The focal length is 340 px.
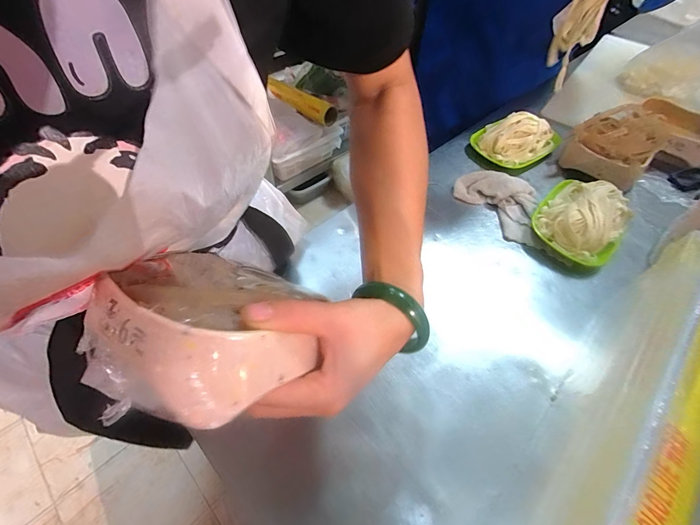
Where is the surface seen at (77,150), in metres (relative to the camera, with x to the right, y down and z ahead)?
(-0.113, -0.047, 0.140)

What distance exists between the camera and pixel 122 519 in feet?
2.916

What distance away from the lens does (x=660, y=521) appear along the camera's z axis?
0.227 metres

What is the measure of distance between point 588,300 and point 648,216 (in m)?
0.236

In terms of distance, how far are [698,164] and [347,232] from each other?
1221 millimetres

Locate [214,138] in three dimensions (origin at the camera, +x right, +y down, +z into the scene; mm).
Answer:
(-66, -60, 164)

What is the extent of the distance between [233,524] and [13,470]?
0.647 metres

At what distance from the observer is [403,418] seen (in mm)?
341

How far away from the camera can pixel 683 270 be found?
0.332 m

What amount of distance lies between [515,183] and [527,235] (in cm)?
8.6

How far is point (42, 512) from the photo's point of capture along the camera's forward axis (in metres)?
0.888

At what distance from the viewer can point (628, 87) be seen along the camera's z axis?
2.589ft

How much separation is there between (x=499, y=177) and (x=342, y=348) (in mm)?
447

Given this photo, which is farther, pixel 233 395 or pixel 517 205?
pixel 517 205

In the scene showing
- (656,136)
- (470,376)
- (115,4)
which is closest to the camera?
(115,4)

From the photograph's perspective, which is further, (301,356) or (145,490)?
(145,490)

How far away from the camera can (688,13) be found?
101.3cm

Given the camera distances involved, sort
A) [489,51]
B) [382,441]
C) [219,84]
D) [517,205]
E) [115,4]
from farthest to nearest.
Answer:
[489,51], [517,205], [382,441], [219,84], [115,4]

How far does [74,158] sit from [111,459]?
1.164 metres

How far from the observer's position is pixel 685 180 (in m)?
0.597

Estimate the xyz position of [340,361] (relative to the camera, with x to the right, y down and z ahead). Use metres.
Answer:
(-0.005, 0.058, 0.197)

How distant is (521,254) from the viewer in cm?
47.6

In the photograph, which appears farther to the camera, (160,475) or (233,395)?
(160,475)
